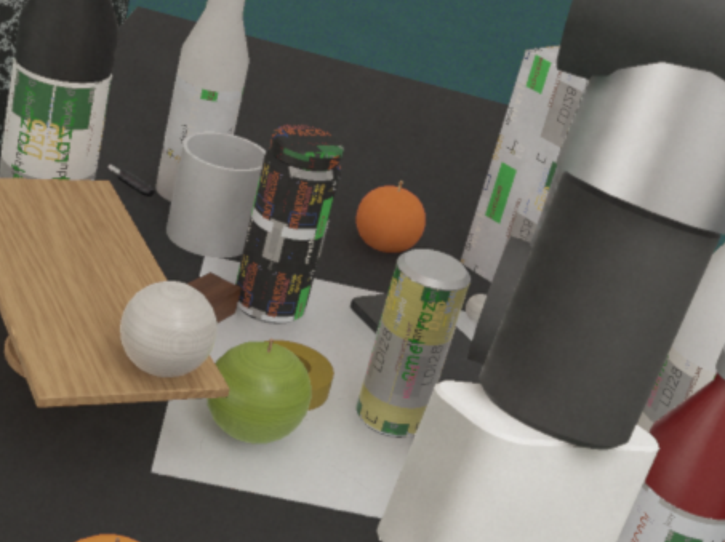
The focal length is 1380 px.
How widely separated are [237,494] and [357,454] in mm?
107

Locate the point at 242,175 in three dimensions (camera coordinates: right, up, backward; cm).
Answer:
(-10.0, 8.0, -115.4)

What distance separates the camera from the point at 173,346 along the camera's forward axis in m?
0.847

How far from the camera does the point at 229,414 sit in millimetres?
931

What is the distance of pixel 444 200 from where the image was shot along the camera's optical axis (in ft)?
4.631

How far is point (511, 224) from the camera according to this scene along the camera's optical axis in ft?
4.081

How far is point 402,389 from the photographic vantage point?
98.7cm

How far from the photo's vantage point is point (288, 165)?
1.048m

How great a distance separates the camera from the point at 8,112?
3.581 ft

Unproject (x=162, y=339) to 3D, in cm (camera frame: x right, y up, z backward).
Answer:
(-12.2, -4.2, -84.5)

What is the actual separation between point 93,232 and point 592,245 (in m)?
0.659

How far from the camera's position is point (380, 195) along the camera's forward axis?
1251 millimetres
